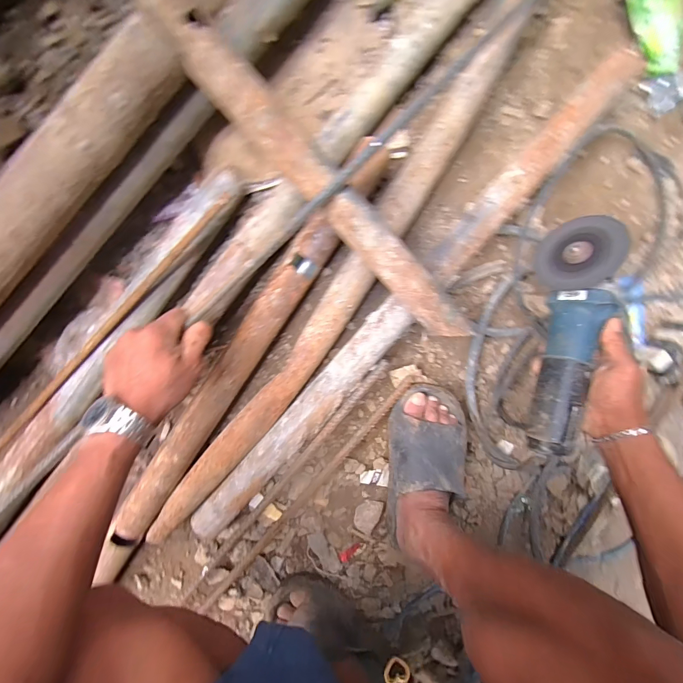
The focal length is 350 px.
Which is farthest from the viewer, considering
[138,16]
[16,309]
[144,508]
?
[144,508]

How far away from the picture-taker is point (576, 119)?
0.469 m

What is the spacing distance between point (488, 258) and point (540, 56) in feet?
0.965

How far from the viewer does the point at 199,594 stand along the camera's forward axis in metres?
0.559

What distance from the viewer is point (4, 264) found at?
0.350 meters

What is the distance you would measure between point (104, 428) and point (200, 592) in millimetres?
397

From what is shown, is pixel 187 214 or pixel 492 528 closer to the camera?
pixel 187 214

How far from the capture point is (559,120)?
1.565ft

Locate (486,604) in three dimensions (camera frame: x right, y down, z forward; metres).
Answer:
(0.123, 0.223, 0.300)

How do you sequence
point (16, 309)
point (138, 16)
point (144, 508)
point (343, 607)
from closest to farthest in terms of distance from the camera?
point (138, 16), point (16, 309), point (144, 508), point (343, 607)

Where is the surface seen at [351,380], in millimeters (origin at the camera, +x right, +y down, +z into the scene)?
(14, 53, 483)

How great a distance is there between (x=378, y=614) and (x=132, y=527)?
41.9 centimetres

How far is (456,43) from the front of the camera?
48.0cm

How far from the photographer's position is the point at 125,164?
37.8cm

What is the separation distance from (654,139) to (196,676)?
0.885 m

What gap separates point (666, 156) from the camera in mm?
547

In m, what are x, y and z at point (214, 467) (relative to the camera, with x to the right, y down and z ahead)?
(-0.172, 0.171, 0.482)

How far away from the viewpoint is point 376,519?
0.564 m

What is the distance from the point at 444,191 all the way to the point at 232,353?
15.07 inches

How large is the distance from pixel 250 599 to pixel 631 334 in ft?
2.489

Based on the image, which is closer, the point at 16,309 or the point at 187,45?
the point at 187,45

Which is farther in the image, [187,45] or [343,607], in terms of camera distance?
[343,607]

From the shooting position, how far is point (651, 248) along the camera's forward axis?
57.4cm
